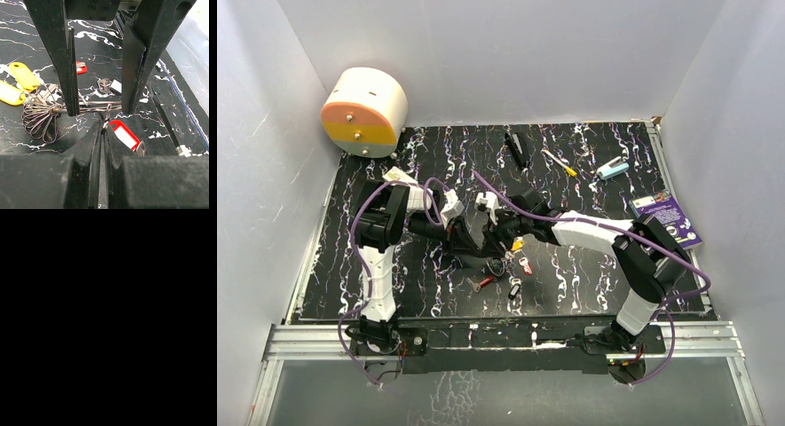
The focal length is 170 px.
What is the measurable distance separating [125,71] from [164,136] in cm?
17.1

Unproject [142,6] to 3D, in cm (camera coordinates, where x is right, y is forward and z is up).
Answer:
(2.2, 9.7, 5.6)

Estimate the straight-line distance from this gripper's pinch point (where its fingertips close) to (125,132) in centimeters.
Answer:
7.3

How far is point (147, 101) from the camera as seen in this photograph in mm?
293

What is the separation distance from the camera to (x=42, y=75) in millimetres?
227

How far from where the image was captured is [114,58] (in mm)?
325

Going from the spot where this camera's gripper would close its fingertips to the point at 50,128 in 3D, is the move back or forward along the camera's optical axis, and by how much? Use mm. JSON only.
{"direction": "forward", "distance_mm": 41}

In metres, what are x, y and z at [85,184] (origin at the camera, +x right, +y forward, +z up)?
(-0.006, 0.051, -0.024)

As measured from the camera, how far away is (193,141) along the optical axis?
0.292 metres

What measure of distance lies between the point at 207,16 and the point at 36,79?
1.122 m

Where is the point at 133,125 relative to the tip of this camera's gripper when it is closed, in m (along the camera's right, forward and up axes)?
(0.045, 0.098, -0.011)

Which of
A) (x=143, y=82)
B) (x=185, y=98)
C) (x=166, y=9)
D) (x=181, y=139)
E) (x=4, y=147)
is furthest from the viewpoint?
(x=185, y=98)

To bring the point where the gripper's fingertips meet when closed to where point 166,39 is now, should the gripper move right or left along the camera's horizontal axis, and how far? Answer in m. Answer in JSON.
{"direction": "right", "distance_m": 0.037}

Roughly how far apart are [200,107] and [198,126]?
0.061 m

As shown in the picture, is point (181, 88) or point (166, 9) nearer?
point (166, 9)

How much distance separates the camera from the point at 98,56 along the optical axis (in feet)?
0.997

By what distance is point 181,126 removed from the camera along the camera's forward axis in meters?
0.301

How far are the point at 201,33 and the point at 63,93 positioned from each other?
2.565ft

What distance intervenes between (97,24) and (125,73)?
0.931ft

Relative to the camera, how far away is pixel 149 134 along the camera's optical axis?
0.251 metres

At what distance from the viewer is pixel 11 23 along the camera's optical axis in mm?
258

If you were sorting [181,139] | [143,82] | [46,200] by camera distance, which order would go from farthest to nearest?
[181,139] > [143,82] > [46,200]

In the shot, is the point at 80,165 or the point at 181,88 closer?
the point at 80,165

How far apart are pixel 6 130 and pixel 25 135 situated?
0.018 m

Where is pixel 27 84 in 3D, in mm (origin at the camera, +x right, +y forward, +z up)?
(-94, 206, 24)

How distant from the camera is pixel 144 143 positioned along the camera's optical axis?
0.779ft
